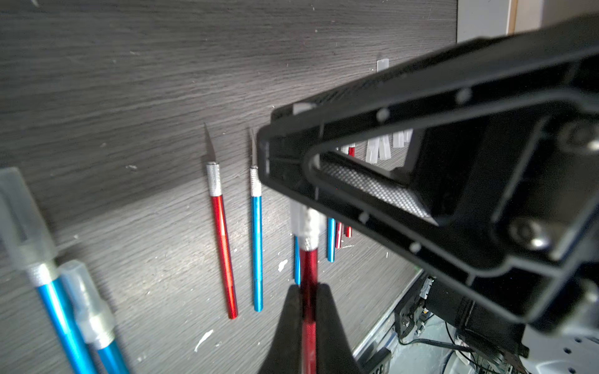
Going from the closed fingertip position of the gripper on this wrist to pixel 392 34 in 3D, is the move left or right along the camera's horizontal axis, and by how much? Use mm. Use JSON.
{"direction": "right", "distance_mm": 96}

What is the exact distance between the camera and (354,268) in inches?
10.28

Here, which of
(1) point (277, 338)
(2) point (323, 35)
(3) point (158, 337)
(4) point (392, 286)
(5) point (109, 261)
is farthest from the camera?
(4) point (392, 286)

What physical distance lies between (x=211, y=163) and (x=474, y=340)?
0.430 metres

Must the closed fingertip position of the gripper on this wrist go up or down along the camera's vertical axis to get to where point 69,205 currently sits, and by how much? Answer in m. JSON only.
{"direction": "up", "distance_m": 0.039}

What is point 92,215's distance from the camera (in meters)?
0.105

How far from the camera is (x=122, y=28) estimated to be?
10.0 cm

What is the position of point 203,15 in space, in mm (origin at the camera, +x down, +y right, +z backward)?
(-88, -57, -119)

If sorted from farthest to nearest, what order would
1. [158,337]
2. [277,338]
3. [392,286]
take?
[392,286] → [158,337] → [277,338]

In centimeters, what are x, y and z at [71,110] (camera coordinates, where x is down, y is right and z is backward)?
(-3.0, -10.6, -9.5)

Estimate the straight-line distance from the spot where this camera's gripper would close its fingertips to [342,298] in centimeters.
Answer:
18.8

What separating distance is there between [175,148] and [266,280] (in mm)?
122

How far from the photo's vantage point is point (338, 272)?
0.244 metres

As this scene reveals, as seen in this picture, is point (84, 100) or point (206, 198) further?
point (206, 198)

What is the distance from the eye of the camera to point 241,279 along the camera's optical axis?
0.166 meters

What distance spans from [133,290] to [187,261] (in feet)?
0.097

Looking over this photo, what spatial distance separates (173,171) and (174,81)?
48mm

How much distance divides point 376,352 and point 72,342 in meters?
0.356

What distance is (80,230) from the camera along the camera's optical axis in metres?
0.104

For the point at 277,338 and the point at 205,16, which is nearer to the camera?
the point at 277,338

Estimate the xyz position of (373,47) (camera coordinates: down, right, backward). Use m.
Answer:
(-0.127, 0.071, -0.213)

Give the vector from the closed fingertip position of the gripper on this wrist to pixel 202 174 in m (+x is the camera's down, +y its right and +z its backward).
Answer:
(-0.054, -0.065, -0.039)

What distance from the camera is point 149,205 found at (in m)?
0.119

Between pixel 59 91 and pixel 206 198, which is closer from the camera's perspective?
pixel 59 91

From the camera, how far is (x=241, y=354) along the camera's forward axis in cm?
17.8

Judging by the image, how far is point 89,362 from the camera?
0.364ft
